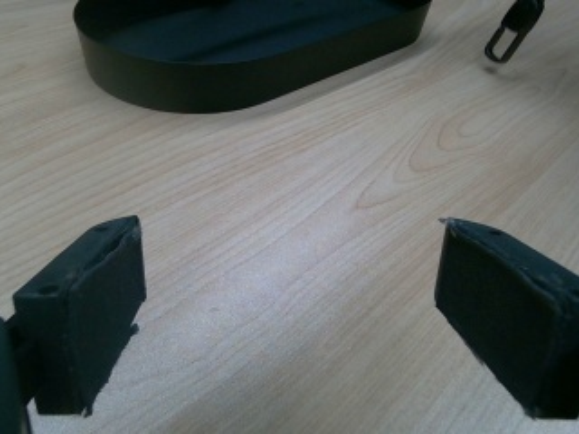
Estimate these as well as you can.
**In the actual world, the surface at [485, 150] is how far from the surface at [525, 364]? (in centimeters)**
My estimate is 19.1 cm.

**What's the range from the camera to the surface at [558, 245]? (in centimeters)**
About 19.0 cm.

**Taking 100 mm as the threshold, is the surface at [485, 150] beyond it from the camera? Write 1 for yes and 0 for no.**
1

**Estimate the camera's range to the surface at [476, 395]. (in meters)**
Approximately 0.137 m.

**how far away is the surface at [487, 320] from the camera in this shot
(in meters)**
Close to 0.080 m.

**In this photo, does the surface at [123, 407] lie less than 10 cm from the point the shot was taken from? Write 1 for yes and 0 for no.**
0

